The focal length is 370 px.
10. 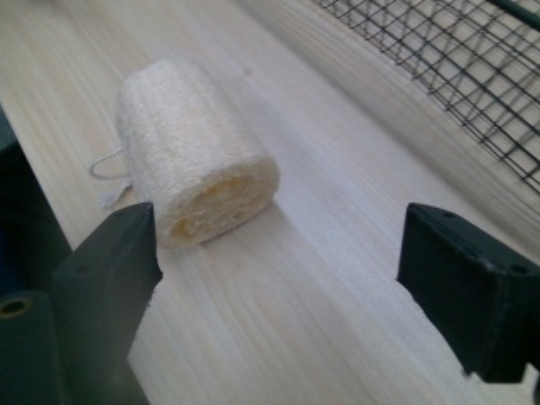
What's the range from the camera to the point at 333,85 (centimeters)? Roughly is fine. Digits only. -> 22
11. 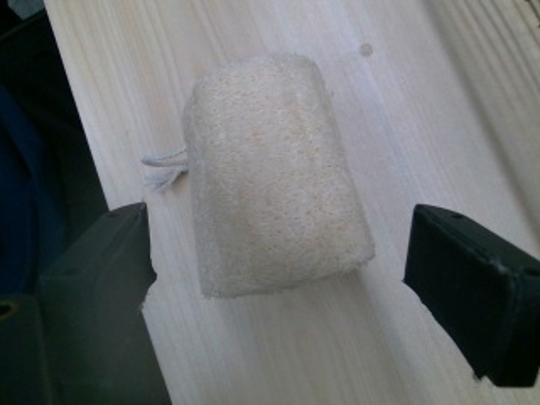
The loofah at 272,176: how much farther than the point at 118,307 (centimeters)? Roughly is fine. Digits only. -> 5
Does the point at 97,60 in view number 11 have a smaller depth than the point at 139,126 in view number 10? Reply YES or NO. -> NO.
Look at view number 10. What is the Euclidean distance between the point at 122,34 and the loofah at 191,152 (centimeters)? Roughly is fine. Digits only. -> 18
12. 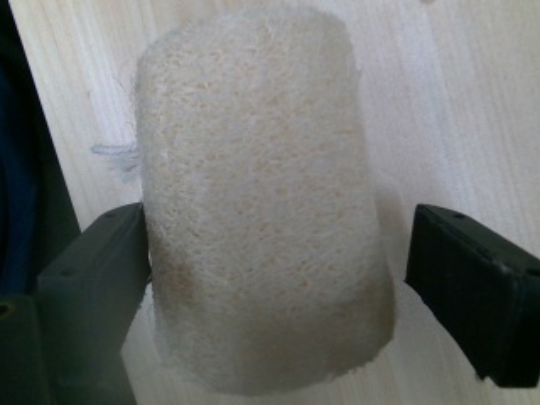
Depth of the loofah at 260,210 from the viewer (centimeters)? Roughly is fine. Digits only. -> 7
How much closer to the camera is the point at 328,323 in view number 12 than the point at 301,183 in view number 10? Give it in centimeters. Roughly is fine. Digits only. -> 13
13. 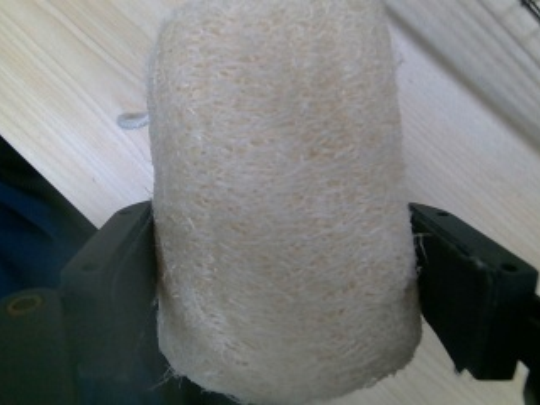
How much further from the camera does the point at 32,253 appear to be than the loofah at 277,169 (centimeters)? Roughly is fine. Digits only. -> 21
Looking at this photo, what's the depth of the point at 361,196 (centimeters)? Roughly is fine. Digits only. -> 7
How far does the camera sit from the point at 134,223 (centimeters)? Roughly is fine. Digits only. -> 8
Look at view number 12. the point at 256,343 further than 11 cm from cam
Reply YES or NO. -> NO.
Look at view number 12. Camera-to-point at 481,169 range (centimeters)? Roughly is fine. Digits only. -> 12
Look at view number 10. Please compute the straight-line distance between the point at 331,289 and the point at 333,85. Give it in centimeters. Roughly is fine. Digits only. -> 12
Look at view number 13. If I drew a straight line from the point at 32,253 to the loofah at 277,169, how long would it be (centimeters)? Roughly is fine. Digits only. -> 29
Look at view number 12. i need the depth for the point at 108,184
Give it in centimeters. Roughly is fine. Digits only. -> 15
